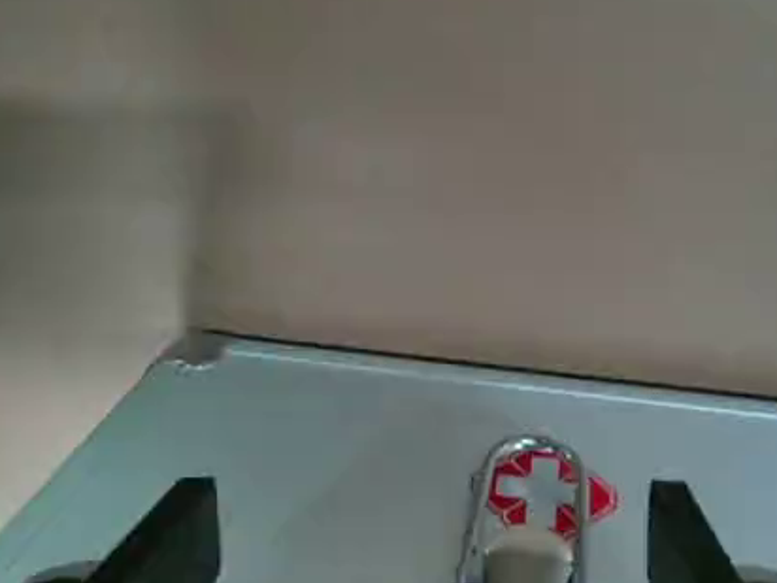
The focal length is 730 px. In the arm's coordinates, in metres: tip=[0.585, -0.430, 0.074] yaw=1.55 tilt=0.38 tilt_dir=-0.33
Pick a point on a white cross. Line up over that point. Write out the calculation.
White cross: pixel (547, 491)
Going straight down, the gripper lands at: (482, 305)
Offset right in the image ≈ 0.022 m
Offset up in the image ≈ -0.015 m
Image right, in the arm's axes = (cos(yaw), sin(yaw)) = (cos(1.55), sin(1.55)) = (0.021, 1.000)
Image up, in the arm's axes = (-sin(yaw), cos(yaw)) = (-1.000, 0.021)
Move = offset right × image right + offset up × image up = 0.022 × (0.021, 1.000) + (-0.015) × (-1.000, 0.021) = (0.015, 0.022) m
Goal = tip + move = (0.585, -0.430) + (0.015, 0.022) = (0.600, -0.408) m
Distance to move = √(0.015² + 0.022²) = 0.027 m
Lined up before moving (within 0.02 m)? 0.027 ≥ 0.02, so no
